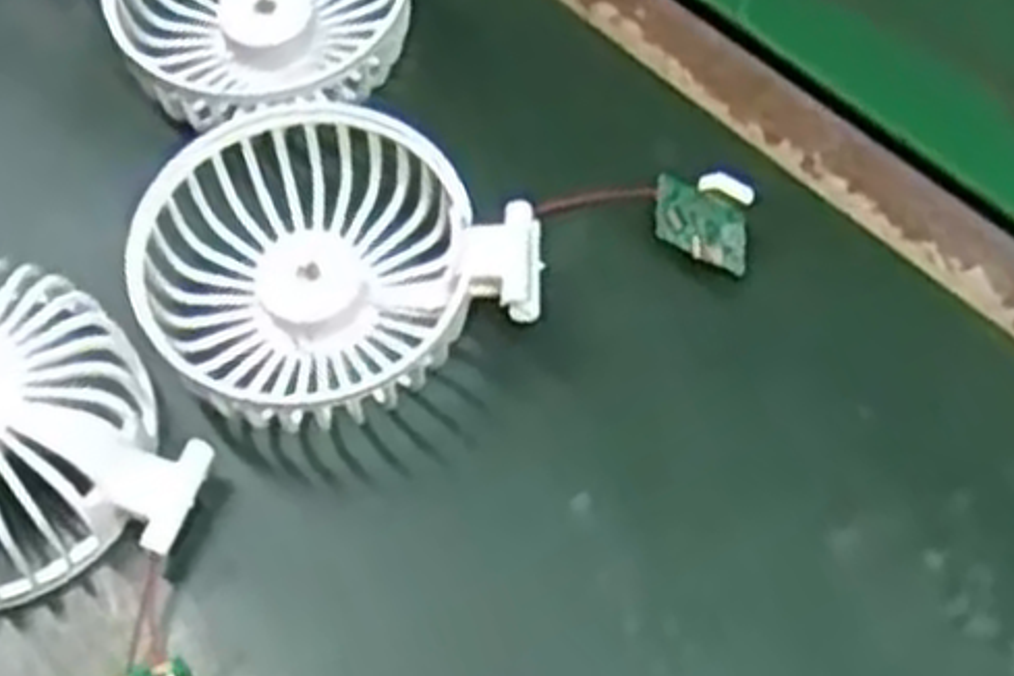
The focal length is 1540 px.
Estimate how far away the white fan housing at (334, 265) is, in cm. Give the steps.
Endpoints: (124, 265), (544, 265)
Real size ≈ 11.4 cm
Size in pixels = 544 - 124 = 420 px
Distance = focal length * real size / size in pixels = 1540 * 11.4 / 420 = 41.8 cm
